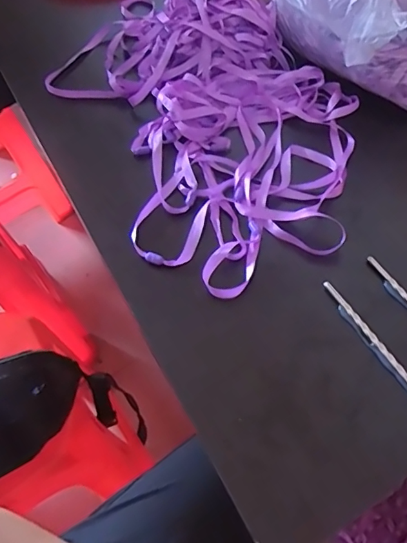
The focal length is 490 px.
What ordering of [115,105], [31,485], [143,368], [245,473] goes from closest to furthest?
[245,473] → [115,105] → [31,485] → [143,368]

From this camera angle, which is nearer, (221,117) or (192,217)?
(192,217)

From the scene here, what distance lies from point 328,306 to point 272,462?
0.421ft

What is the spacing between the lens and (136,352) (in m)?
1.286

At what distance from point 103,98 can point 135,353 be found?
31.86 inches

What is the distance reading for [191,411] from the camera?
0.379 metres

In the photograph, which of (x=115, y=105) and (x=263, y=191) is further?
(x=115, y=105)

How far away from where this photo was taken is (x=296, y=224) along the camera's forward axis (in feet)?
1.517

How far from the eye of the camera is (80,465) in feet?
2.286

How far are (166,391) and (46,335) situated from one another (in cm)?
51.9

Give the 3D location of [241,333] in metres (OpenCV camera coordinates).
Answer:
(0.031, 0.049, 0.402)

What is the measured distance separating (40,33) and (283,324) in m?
0.681

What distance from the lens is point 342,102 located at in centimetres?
53.0

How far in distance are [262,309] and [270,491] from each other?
13.3 centimetres

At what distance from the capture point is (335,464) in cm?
34.9

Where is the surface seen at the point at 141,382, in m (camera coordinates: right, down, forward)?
(-0.151, 0.270, 1.272)

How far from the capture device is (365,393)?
370 millimetres

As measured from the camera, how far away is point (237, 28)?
57.8 centimetres

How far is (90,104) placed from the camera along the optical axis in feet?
1.956

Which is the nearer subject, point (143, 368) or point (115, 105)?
point (115, 105)

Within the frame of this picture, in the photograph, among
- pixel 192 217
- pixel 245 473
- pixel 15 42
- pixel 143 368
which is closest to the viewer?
pixel 245 473

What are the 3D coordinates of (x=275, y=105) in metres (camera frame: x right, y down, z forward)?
(0.084, -0.195, 0.552)
